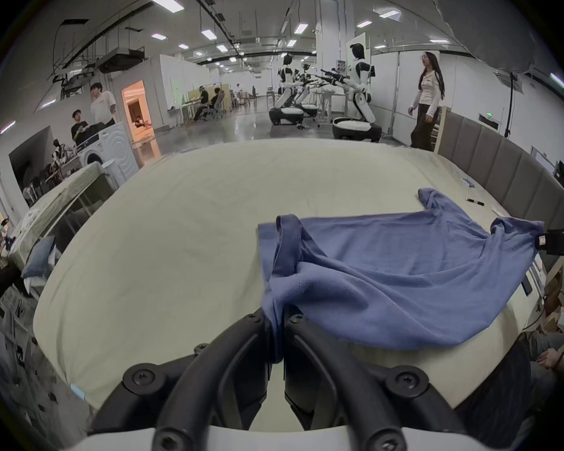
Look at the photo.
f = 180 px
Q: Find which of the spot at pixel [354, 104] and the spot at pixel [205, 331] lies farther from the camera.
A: spot at pixel [354, 104]
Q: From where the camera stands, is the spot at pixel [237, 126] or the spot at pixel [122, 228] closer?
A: spot at pixel [122, 228]
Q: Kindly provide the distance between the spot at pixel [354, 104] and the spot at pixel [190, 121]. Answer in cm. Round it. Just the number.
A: 585
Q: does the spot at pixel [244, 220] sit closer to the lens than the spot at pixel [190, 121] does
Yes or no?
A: Yes.
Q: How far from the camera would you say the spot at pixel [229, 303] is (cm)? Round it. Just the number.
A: 25
